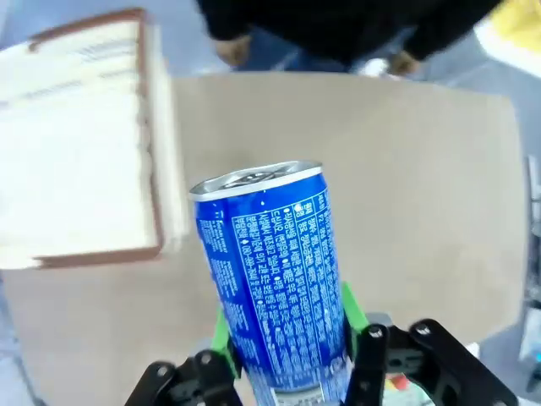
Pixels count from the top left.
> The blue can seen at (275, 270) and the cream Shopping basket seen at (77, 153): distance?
Roughly 0.266 meters.
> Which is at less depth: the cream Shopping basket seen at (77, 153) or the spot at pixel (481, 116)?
The cream Shopping basket seen at (77, 153) is in front.
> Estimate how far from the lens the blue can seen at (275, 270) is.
0.096 meters.
